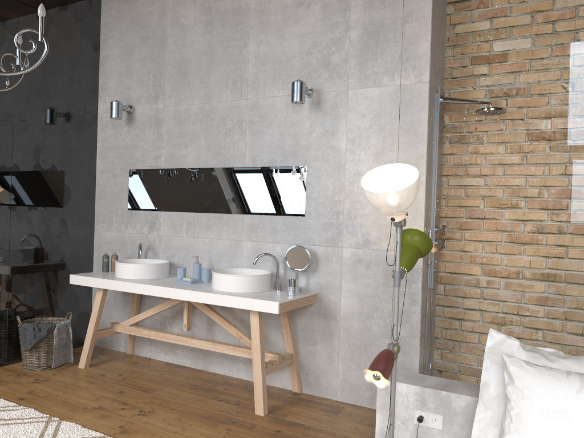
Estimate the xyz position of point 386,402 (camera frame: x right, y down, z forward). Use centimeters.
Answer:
(49, 94, 259)

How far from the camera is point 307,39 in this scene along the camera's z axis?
3778mm

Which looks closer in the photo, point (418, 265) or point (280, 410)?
point (418, 265)

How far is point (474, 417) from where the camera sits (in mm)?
2179

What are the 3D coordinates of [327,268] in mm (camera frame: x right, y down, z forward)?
(260, 359, 3682)

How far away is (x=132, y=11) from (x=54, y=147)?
1439 mm

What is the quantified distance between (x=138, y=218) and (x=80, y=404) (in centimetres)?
173

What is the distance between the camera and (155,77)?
4.51 m

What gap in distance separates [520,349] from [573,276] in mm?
459

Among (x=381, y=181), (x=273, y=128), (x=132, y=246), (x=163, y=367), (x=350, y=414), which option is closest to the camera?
(x=381, y=181)

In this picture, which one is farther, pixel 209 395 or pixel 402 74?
pixel 209 395

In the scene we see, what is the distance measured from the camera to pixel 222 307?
413 centimetres

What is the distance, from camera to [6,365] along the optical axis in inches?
164

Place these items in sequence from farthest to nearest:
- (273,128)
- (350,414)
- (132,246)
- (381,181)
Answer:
1. (132,246)
2. (273,128)
3. (350,414)
4. (381,181)

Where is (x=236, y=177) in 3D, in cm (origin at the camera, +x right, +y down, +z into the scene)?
(-44, -33, 407)

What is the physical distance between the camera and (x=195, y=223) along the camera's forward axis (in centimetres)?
428

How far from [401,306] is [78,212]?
3.29 metres

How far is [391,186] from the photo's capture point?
2400 mm

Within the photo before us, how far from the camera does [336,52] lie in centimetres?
366

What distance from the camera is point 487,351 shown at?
7.61 ft

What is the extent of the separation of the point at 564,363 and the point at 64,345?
367 cm

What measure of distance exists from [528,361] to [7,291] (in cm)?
390

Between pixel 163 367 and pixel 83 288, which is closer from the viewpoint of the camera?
pixel 163 367
